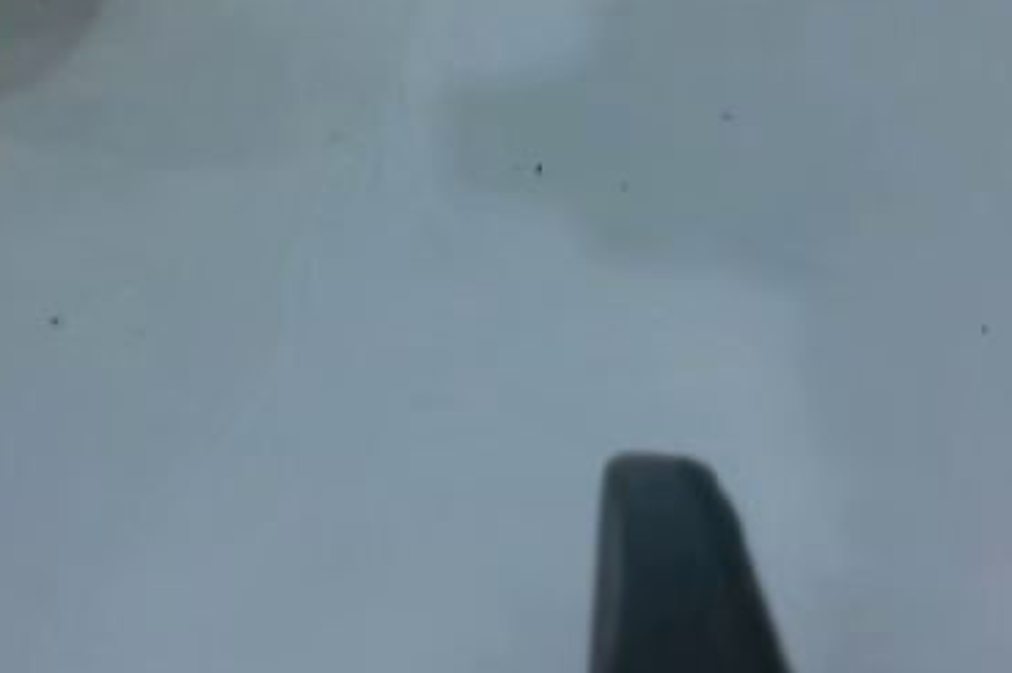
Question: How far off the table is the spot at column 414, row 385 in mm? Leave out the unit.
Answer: 0

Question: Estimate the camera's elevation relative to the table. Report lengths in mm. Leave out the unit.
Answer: 336

